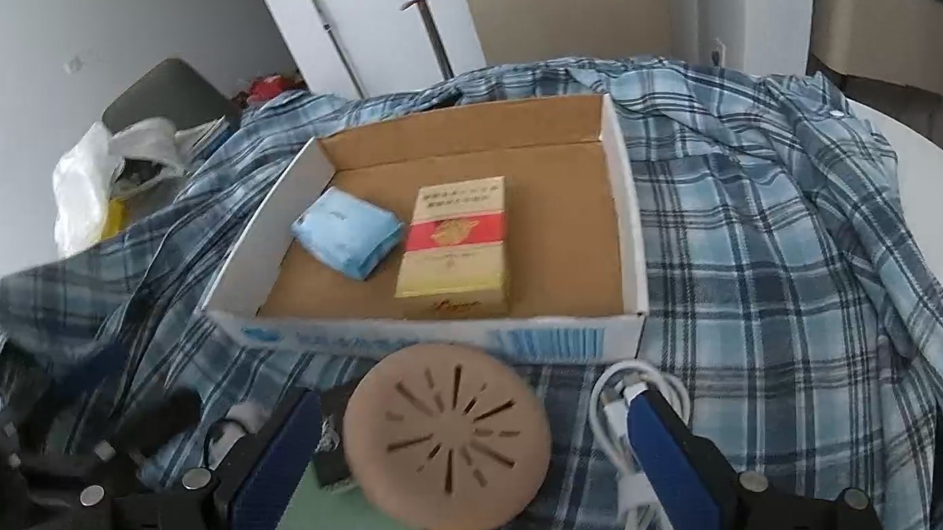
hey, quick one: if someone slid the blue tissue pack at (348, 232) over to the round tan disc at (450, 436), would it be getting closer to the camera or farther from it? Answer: closer
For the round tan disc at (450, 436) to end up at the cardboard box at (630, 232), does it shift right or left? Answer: right
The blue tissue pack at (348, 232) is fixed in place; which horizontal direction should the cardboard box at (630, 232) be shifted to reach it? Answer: left
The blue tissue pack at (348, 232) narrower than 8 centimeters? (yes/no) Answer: yes
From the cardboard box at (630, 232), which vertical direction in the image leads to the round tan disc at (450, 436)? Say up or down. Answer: down
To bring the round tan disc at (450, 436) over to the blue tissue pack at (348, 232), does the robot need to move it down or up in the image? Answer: up
